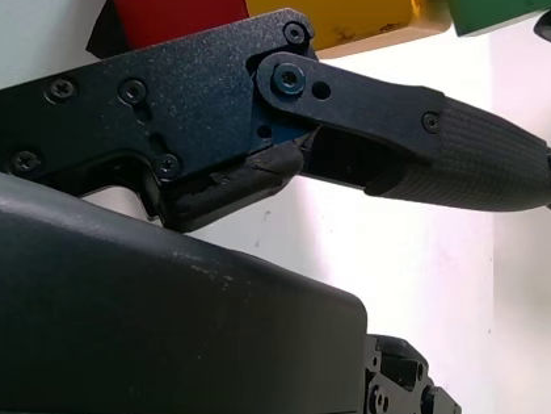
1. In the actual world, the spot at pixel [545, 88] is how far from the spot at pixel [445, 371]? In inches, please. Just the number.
23.0
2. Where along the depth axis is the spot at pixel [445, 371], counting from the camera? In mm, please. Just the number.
405
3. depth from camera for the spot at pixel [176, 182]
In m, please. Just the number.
0.082
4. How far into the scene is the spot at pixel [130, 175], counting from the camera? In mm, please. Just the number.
84
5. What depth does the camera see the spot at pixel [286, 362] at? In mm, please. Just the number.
81
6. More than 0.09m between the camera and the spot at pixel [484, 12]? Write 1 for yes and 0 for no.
1
